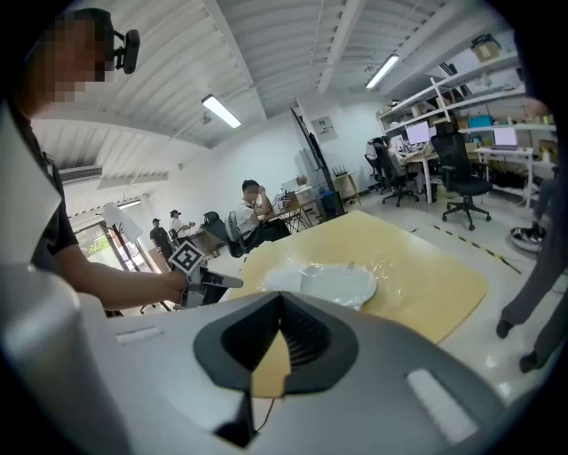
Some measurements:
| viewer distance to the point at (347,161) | 294.9 cm |
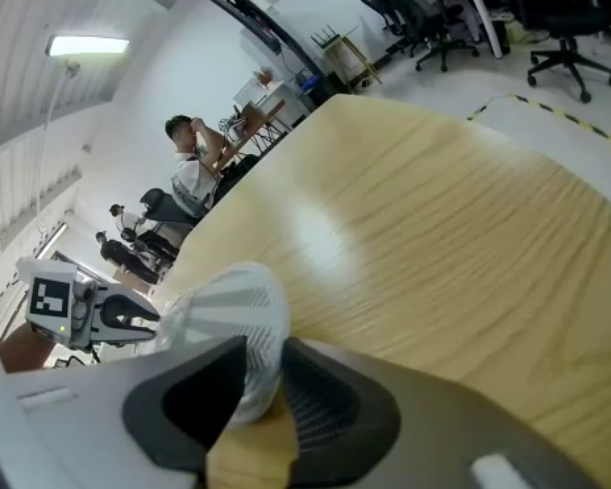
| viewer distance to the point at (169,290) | 40.8 cm |
